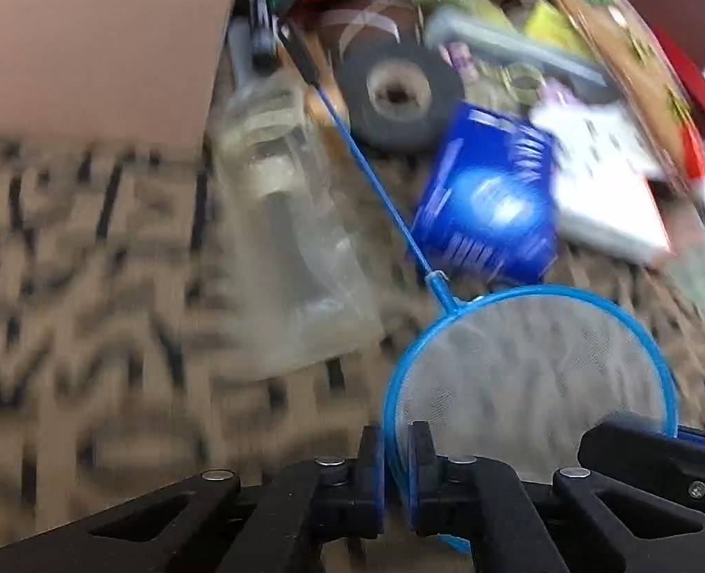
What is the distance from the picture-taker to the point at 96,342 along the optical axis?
160 millimetres

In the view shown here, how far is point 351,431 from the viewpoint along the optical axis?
17.3cm

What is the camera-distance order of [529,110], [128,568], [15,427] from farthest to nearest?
1. [529,110]
2. [15,427]
3. [128,568]

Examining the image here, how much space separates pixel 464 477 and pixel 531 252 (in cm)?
14.6

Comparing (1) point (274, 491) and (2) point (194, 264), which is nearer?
(1) point (274, 491)

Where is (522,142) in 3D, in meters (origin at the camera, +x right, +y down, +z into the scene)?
(0.080, -0.070, 0.232)

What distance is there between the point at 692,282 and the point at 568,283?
0.122 metres

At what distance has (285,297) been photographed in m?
0.198

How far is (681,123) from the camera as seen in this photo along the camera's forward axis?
0.312 m

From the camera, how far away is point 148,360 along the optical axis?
0.163 meters

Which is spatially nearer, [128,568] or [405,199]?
[128,568]

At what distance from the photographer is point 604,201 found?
0.902 feet

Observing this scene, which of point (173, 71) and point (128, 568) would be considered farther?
point (173, 71)

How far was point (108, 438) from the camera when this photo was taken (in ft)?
0.465

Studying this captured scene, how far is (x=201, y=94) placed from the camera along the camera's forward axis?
0.205m

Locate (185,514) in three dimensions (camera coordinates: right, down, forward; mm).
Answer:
(-29, 38, 78)

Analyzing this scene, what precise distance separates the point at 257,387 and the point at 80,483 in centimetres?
6.8

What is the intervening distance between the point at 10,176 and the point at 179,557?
194 millimetres

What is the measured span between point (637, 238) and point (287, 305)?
0.695 ft

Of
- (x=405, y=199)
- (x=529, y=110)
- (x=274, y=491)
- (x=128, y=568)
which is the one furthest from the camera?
(x=529, y=110)

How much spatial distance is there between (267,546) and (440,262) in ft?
0.589

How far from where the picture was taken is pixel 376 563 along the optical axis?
0.143 metres

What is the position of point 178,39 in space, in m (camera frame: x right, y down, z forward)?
(-0.070, -0.098, 0.180)
